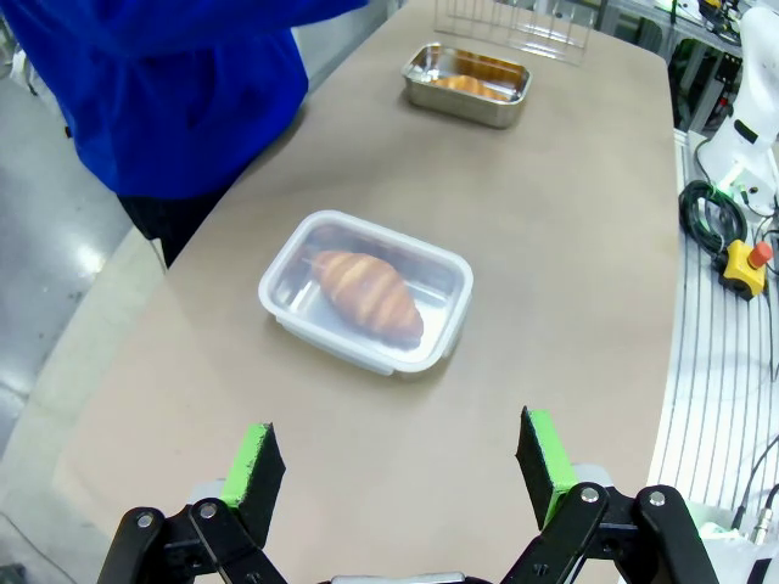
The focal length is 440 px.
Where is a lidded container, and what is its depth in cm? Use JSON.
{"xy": [366, 293], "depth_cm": 43.2}
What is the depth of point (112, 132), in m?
0.413
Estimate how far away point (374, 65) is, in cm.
70.6
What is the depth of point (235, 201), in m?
0.555
